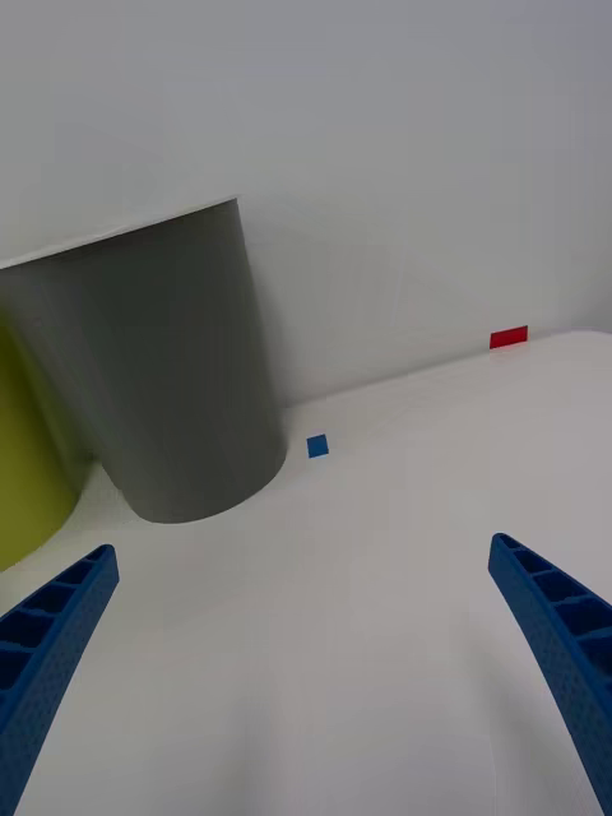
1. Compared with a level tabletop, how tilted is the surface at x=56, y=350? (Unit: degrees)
82
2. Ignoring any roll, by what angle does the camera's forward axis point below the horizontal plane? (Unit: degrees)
25
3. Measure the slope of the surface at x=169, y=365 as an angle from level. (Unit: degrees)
83
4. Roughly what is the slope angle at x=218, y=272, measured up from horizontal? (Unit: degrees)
82
